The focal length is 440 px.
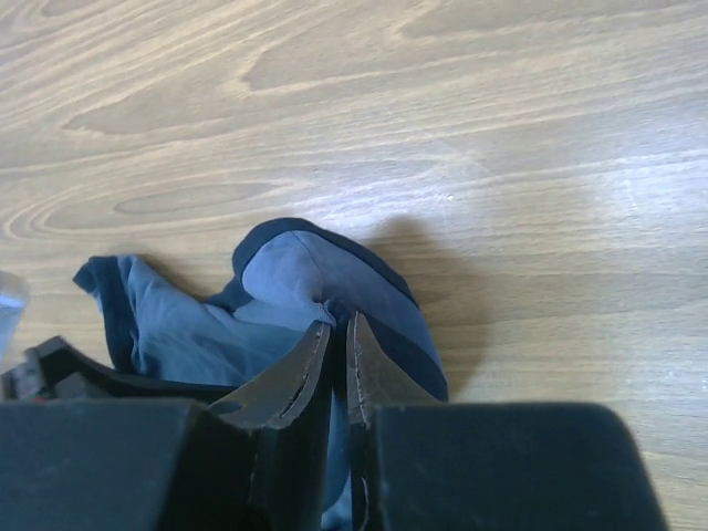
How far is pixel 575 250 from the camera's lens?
21.2cm

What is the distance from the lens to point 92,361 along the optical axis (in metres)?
0.230

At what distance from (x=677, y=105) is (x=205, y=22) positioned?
27.6 centimetres

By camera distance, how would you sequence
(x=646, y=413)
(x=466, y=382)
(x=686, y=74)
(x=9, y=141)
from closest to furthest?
(x=646, y=413) → (x=686, y=74) → (x=466, y=382) → (x=9, y=141)

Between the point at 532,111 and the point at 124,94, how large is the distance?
0.952 ft

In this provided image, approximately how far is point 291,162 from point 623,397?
22.3cm

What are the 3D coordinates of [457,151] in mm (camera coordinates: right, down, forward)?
(53, -62, 230)

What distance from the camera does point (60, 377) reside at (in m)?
0.211

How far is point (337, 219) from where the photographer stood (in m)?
0.264

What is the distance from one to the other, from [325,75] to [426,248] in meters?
0.117

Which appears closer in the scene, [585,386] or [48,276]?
[585,386]

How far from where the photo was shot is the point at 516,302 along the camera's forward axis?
22.6 cm

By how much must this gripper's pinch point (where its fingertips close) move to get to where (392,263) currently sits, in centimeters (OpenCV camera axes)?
(2.6, -2.2, 10.4)

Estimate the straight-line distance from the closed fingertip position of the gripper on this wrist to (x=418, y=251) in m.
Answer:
0.108

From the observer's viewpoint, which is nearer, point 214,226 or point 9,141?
point 214,226

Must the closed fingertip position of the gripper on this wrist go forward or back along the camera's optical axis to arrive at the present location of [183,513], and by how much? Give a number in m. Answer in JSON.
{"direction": "back", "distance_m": 0.105}

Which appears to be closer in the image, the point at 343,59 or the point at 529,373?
the point at 529,373

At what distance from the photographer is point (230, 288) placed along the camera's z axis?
29.3cm

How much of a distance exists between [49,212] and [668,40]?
45.5 cm

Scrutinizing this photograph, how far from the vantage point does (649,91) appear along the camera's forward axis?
191mm

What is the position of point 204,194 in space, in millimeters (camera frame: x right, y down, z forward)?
(-106, -52, 305)

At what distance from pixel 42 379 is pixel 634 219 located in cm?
28.0

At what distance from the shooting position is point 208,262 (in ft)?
1.020

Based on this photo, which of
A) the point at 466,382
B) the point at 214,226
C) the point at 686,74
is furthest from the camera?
the point at 214,226

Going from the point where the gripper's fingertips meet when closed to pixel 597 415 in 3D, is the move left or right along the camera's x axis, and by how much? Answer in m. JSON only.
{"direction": "right", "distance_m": 0.024}

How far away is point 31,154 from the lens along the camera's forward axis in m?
0.383

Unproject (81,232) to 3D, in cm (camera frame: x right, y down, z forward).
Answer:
(-23.3, -3.0, 36.7)
